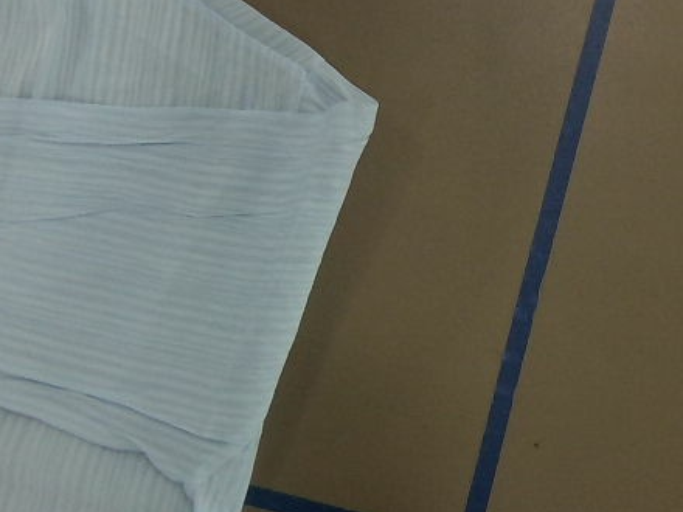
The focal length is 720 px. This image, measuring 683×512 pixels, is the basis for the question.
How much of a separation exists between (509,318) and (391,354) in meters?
0.060

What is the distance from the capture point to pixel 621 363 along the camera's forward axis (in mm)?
340

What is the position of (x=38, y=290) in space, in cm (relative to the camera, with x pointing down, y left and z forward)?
(1.7, 14.6, 35.8)

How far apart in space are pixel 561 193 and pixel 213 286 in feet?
0.573

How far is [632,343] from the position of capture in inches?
13.40

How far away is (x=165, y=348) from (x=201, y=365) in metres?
0.020

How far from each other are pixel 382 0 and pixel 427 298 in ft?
0.489

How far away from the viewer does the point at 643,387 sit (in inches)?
13.36

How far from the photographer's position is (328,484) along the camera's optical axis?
0.348 metres

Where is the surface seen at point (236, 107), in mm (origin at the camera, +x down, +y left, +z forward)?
(-73, 51, 354)

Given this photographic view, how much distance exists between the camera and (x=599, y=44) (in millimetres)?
346

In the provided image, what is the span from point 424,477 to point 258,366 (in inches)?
3.78

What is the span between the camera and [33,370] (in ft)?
1.166

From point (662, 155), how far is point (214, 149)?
0.718 feet

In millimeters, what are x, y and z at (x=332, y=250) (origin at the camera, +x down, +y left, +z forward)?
(-3, 4, 351)

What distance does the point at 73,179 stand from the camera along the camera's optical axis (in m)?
0.358

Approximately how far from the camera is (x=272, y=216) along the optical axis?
345mm

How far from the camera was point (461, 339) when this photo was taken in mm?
346
